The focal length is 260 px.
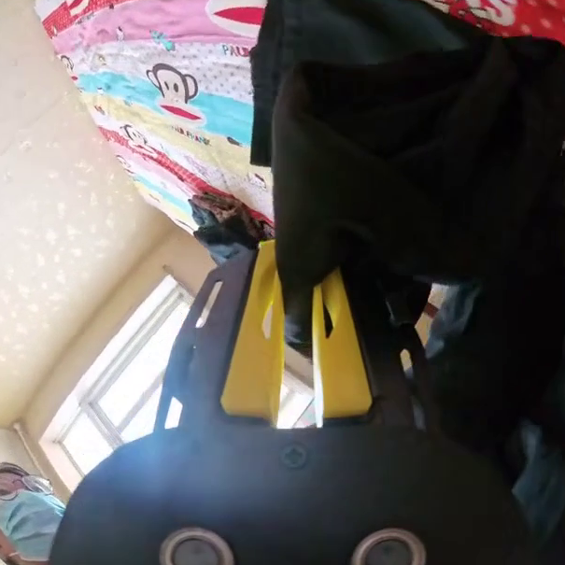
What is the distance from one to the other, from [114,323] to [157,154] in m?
1.327

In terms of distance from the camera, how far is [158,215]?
1615mm

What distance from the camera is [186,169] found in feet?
2.308

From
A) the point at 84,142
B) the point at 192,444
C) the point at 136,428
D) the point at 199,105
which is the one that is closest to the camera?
the point at 192,444

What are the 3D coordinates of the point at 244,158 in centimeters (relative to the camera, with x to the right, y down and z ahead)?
(-7.6, -24.0, 46.8)

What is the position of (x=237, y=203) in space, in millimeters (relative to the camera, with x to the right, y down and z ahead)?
(-115, -200, 638)

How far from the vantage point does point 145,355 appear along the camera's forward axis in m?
1.728

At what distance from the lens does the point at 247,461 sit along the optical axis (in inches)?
1.86

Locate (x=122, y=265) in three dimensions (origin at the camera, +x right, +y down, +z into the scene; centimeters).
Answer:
(-110.8, -9.3, 162.0)

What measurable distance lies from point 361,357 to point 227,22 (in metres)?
0.394

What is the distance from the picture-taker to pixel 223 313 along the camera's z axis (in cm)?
8.5

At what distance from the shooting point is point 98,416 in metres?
1.531

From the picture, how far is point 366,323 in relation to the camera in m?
0.081

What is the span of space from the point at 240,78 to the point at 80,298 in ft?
5.817

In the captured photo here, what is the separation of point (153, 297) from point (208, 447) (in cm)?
186.1

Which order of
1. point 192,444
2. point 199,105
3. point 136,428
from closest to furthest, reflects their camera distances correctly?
point 192,444
point 199,105
point 136,428

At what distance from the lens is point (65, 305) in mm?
1372

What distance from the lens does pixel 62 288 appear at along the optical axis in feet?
4.212

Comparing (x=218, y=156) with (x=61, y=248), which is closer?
(x=218, y=156)

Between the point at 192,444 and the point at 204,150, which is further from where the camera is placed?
the point at 204,150

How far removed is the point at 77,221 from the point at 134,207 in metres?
0.371

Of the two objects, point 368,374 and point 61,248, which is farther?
point 61,248

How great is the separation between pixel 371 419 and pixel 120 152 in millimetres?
1387
